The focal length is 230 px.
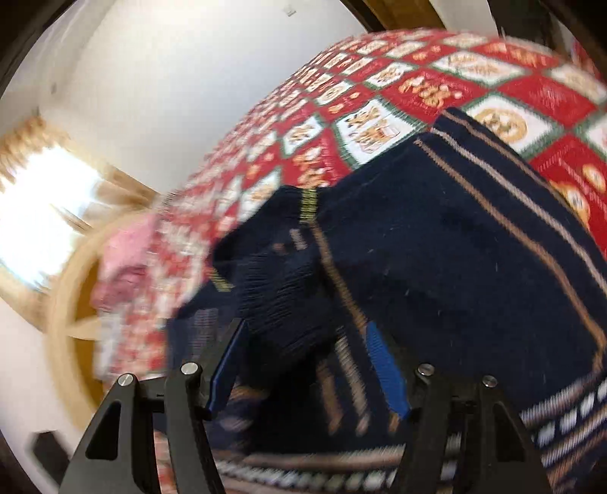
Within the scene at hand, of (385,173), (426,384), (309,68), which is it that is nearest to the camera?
(426,384)

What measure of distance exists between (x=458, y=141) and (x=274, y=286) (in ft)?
0.549

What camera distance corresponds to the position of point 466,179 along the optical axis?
114 mm

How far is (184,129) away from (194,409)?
2.167 metres

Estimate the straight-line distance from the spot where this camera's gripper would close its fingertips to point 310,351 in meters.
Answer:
0.019

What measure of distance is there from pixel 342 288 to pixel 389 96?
0.290m

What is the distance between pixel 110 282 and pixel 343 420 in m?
1.386

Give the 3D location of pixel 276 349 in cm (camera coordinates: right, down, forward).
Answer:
(-1.8, 5.2, 13.1)

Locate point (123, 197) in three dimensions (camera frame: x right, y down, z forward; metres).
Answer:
(-1.565, -0.548, 1.478)

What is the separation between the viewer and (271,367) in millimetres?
128

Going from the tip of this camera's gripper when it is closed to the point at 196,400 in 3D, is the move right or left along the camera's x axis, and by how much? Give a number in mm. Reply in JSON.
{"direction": "left", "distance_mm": 37}

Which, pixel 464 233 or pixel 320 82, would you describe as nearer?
pixel 464 233

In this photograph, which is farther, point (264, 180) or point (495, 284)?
point (264, 180)

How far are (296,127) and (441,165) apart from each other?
36.5cm

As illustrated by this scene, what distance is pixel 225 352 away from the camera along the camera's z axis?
0.085m

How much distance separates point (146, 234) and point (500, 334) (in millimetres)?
1522

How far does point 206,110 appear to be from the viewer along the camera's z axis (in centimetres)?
151.7

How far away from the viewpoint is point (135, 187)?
1612 mm

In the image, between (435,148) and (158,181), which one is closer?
(435,148)

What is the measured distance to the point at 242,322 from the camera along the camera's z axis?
10.8 centimetres

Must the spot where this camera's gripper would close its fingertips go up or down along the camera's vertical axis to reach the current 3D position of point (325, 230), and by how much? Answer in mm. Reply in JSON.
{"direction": "up", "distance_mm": 61}

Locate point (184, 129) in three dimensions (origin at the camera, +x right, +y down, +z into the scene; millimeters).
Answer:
(-1044, -1132, 1567)

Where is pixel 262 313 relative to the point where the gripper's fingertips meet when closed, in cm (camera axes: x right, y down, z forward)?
(-2.9, -0.4, 1.4)

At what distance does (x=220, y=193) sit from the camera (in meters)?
0.540

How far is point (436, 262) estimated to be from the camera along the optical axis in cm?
11.4

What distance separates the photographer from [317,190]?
217 millimetres

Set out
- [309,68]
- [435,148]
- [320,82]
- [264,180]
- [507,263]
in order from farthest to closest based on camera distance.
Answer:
[309,68], [320,82], [264,180], [435,148], [507,263]
